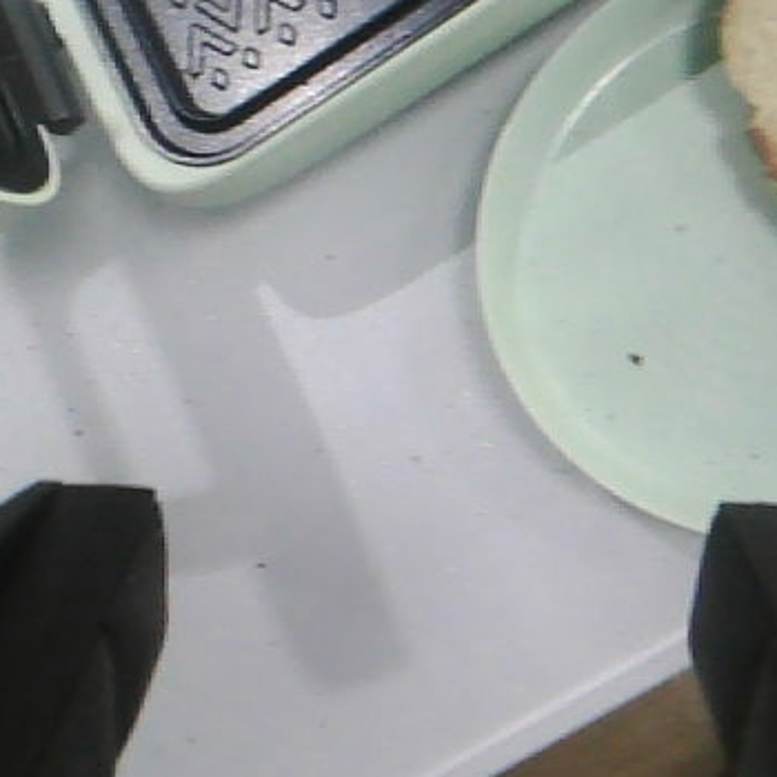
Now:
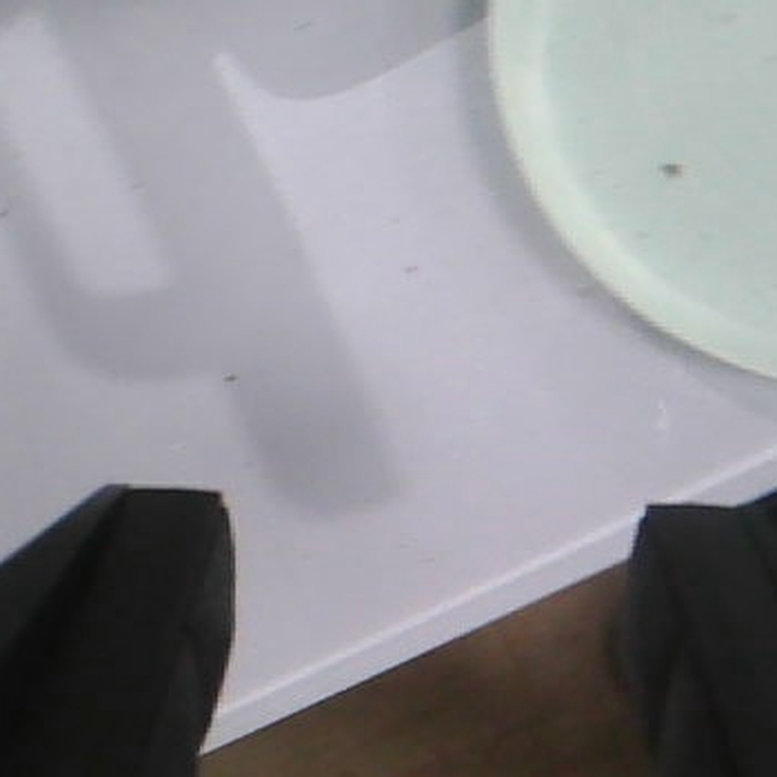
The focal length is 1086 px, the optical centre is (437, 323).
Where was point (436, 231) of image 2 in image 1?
[440, 422]
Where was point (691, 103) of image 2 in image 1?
[646, 303]
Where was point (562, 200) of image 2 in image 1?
[540, 390]
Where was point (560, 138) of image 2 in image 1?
[538, 338]
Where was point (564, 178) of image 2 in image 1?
[543, 372]
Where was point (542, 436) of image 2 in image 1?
[540, 598]
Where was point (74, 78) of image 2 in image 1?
[143, 311]
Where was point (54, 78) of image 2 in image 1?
[127, 312]
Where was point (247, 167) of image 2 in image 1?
[283, 376]
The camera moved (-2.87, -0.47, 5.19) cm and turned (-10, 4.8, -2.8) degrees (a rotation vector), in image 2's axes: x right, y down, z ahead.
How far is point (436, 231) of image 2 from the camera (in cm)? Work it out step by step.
Match in image 1: (440, 422)
Lens distortion: small
With the camera's turn undone = (440, 422) rotated by (10, -4.8, 2.8) degrees = (348, 230)
Parallax in x = 348 - 436 = -88 px
Pixels from centre = 348 - 437 = -89 px
Depth = (focal length × move right - pixels from centre × move ahead) / parallax = (1086 × (-2.87) - (-89) × 5.19) / (-88) = (-3116.82 - (-461.91)) / (-88) = -2654.91 / (-88) = 30.2 cm
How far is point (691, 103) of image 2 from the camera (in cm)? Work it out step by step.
Match in image 1: (646, 303)
Lens distortion: small
With the camera's turn undone = (646, 303) rotated by (10, -4.8, 2.8) degrees = (561, 120)
Parallax in x = 561 - 691 = -130 px
Pixels from centre = 561 - 437 = 124 px
Depth = (focal length × move right - pixels from centre × move ahead) / parallax = (1086 × (-2.87) - 124 × 5.19) / (-130) = (-3116.82 - 643.56) / (-130) = -3760.38 / (-130) = 28.9 cm
